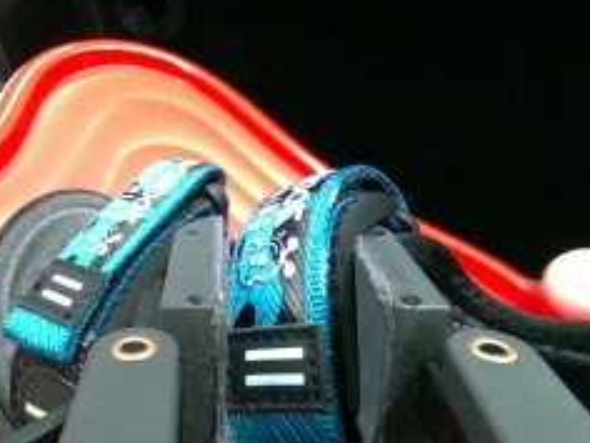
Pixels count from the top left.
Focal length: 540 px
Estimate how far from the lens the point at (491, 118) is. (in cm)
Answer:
approximately 128.4 cm
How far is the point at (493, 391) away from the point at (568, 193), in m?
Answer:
approximately 1.395 m
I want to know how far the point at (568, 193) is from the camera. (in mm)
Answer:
approximately 1324 mm
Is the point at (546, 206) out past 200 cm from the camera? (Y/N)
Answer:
N
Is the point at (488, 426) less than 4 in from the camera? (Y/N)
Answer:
Y
